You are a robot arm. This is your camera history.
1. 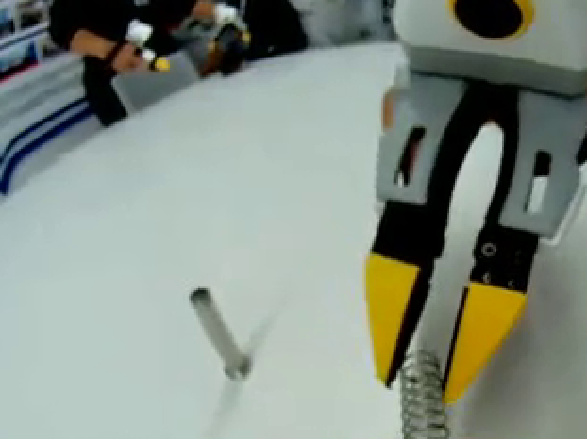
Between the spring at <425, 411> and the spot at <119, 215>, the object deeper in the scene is the spot at <119, 215>.
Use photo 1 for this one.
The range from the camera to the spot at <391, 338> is 14.3 cm.
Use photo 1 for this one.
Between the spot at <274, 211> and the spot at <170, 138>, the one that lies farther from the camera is the spot at <170, 138>.
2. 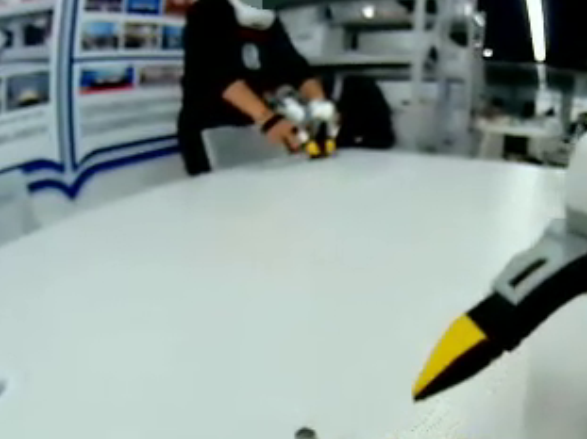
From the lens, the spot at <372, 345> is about 34.3 cm away.
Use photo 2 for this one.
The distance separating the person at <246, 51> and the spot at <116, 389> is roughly 130.8 cm.
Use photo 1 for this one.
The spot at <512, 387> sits 16.3 cm from the camera.
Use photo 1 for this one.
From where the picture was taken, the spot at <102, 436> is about 20.2 cm away.
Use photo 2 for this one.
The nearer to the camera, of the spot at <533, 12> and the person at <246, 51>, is the person at <246, 51>.
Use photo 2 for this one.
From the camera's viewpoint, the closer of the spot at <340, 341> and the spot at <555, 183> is the spot at <340, 341>.
